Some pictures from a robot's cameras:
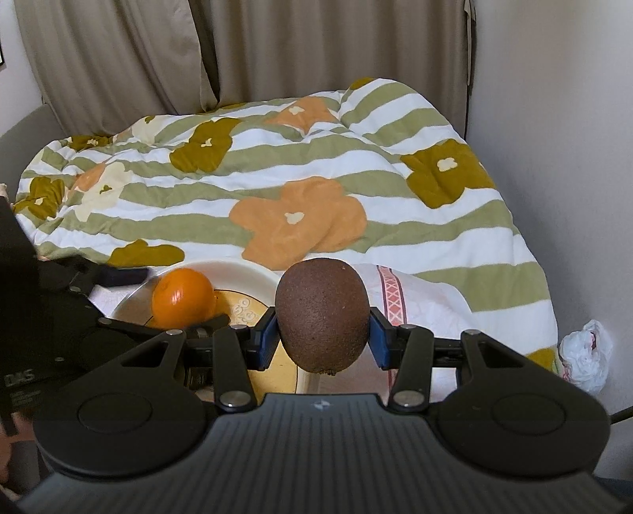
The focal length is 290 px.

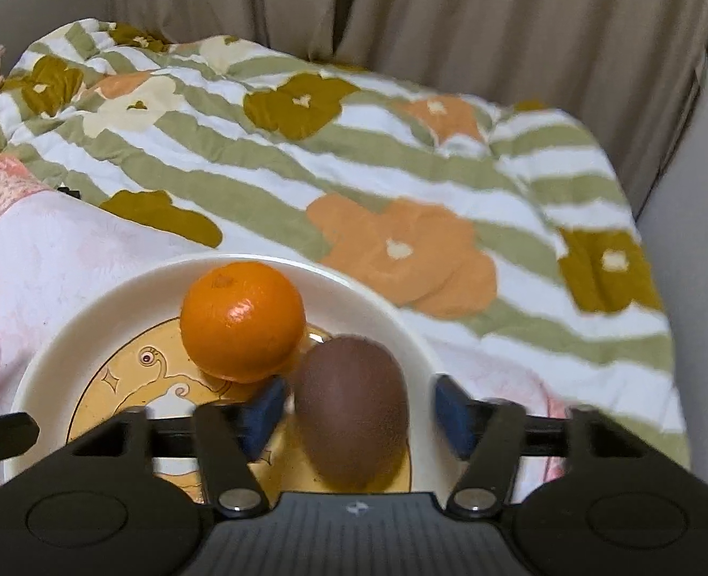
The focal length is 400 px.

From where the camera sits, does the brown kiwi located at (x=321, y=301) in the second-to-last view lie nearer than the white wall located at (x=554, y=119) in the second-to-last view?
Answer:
yes
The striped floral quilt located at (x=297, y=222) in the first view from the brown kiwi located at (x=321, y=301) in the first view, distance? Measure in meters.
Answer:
0.465 meters
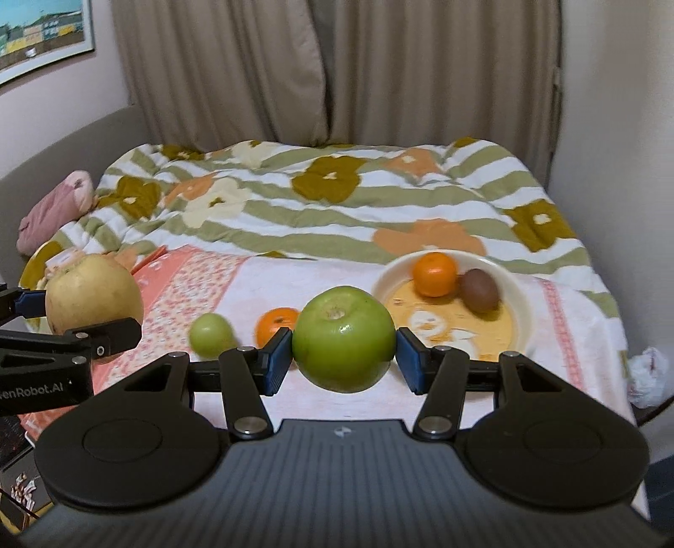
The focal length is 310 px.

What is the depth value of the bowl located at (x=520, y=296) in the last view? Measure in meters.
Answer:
0.341 meters
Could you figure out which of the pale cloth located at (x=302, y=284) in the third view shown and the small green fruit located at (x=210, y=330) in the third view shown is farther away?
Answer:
the pale cloth
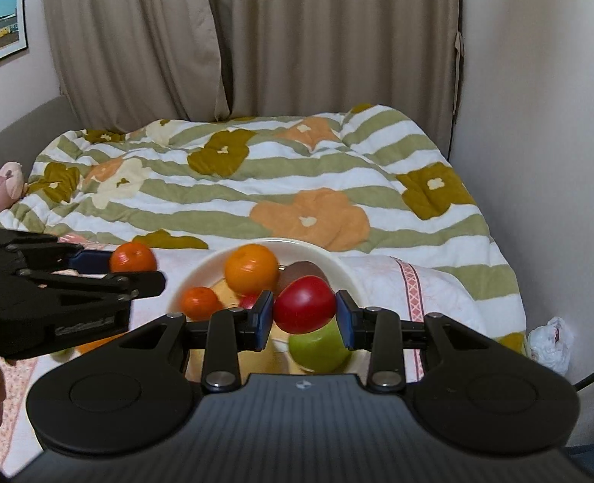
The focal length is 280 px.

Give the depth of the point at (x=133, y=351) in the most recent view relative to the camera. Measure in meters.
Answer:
0.064 meters
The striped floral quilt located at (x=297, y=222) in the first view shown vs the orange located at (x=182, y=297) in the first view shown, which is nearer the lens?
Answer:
the orange
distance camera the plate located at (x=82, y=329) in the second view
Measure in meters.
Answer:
0.165 meters
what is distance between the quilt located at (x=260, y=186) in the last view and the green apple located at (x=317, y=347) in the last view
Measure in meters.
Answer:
0.634 meters
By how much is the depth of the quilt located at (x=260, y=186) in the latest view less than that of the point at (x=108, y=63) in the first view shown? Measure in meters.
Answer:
0.121 meters
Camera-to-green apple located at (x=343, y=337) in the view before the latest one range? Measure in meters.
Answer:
0.122 meters
